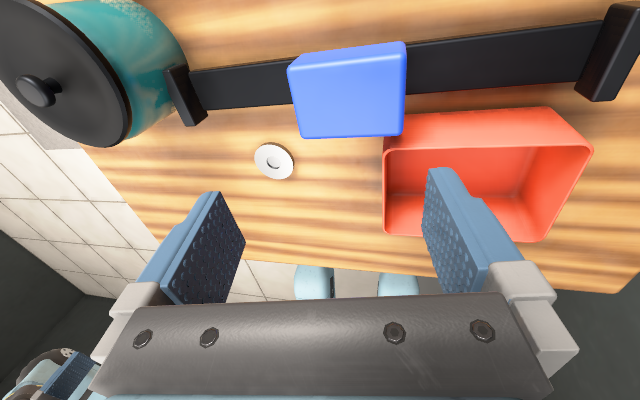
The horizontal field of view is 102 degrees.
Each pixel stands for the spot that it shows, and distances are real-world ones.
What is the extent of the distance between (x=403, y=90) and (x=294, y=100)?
0.10m

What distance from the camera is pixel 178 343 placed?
63 millimetres

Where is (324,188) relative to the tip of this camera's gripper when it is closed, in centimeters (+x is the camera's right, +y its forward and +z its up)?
(0.5, 30.5, 2.4)

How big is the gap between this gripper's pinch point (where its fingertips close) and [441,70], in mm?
226

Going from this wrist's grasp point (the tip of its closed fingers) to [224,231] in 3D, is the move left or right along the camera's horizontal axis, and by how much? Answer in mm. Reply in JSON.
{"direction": "left", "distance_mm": 48}

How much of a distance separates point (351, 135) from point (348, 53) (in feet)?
0.23

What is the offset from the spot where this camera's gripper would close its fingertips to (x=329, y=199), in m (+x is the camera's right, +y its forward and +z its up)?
(0.014, 0.318, 0.006)

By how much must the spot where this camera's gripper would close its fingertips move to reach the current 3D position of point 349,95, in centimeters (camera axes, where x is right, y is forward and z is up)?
(2.3, 9.4, 9.5)

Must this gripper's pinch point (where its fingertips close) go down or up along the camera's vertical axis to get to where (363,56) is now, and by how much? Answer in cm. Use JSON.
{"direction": "up", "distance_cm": 11.9}

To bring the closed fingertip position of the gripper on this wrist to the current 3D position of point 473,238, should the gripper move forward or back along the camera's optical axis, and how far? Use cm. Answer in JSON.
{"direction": "back", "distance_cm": 5.0}

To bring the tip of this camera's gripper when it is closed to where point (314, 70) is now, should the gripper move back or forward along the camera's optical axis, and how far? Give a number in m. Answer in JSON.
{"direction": "forward", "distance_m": 0.087}

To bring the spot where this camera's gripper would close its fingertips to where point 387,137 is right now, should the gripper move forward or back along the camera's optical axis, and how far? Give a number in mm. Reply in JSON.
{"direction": "forward", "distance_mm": 160}

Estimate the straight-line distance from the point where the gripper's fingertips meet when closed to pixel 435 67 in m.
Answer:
0.22

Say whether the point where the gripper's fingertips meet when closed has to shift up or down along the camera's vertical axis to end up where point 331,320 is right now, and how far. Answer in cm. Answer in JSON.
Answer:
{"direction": "down", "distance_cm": 2.3}

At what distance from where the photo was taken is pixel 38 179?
211.2 centimetres

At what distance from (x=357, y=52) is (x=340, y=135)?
7.0cm

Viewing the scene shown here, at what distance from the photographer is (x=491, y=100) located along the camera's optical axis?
298 millimetres

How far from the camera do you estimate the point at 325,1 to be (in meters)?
0.27

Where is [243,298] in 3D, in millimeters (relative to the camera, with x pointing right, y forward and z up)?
(-790, 2717, -1017)

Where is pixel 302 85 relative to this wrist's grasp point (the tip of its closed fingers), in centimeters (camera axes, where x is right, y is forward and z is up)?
(-1.8, 9.7, 10.5)
